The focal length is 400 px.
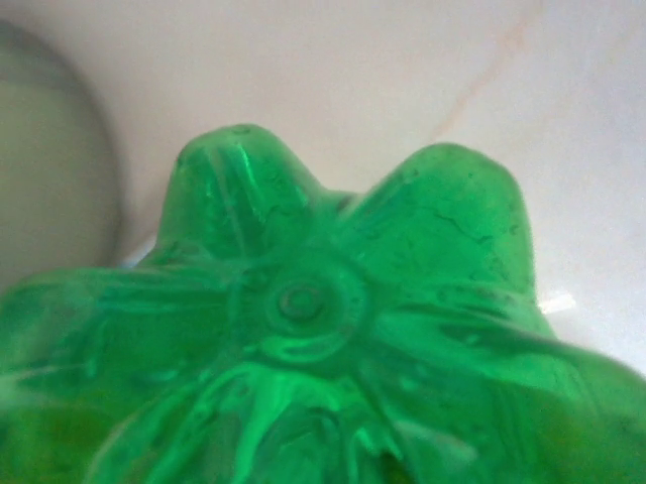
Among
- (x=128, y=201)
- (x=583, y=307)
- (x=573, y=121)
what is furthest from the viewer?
(x=128, y=201)

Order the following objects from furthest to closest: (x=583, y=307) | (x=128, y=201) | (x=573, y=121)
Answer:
(x=128, y=201) → (x=583, y=307) → (x=573, y=121)

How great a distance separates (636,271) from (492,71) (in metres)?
0.133

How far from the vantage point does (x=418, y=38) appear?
206 mm

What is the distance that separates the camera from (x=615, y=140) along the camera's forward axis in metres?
0.199

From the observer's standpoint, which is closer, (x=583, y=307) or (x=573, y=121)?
(x=573, y=121)

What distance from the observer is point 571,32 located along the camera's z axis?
191 millimetres

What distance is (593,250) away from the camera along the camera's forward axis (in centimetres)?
21.4

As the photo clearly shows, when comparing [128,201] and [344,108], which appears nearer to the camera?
[344,108]

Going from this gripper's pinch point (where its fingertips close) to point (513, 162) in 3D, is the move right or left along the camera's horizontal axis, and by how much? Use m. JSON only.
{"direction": "right", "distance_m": 0.102}

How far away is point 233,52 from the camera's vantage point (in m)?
0.229

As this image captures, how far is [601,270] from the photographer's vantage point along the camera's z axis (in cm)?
21.5

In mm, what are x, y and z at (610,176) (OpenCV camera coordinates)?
(150, -34, 203)

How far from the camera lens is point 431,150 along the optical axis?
0.712 feet

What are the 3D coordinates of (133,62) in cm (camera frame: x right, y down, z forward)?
(-11.6, -11.1, 24.3)

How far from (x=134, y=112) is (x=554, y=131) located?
24.6 cm

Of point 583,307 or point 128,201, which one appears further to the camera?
point 128,201

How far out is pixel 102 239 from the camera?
0.857 feet

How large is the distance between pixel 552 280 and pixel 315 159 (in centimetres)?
15.2

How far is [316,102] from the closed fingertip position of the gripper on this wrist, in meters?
0.174

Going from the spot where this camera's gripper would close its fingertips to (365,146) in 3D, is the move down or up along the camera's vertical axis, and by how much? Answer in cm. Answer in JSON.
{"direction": "up", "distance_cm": 8.8}

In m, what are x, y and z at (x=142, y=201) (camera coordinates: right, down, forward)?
(-0.120, -0.027, 0.265)

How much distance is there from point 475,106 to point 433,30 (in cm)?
4.5

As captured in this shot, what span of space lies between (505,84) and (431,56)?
4.0 cm

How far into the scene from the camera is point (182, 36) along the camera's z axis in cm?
23.3

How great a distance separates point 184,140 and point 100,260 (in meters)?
0.102

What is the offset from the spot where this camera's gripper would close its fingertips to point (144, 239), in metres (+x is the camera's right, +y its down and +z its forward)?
(-0.123, -0.035, 0.178)
